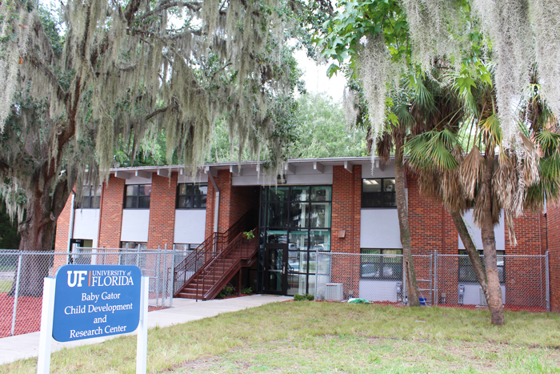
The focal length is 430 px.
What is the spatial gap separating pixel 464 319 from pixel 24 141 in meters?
12.6

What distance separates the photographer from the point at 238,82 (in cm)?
1143

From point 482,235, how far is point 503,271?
18.1ft

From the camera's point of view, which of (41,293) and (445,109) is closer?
(445,109)

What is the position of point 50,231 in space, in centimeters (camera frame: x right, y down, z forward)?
(-713, 136, 1334)

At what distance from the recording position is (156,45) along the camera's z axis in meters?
10.8

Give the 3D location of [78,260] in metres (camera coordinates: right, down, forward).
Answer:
(-8.16, 2.98, 17.44)

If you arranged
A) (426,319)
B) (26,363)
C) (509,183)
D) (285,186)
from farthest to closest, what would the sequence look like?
(285,186) → (426,319) → (509,183) → (26,363)

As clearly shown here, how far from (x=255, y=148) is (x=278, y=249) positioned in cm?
458

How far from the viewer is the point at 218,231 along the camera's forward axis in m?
17.4

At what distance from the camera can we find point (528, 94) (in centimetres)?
618

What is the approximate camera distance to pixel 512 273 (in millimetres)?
13836

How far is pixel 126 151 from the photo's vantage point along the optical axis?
14211 mm

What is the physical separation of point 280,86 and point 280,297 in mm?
7698

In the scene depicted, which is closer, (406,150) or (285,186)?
(406,150)

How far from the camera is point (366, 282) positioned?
49.7 ft

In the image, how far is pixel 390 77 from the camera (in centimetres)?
541

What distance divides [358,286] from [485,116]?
25.4 ft

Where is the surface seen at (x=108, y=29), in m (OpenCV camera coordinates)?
(-4.19, -3.85, 10.50)

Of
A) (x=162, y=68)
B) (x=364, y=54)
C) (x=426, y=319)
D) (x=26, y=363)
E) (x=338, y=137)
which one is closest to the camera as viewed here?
(x=364, y=54)

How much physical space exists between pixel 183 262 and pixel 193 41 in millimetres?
8524

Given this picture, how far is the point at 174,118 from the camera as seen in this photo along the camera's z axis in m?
12.2

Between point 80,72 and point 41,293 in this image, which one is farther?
point 41,293
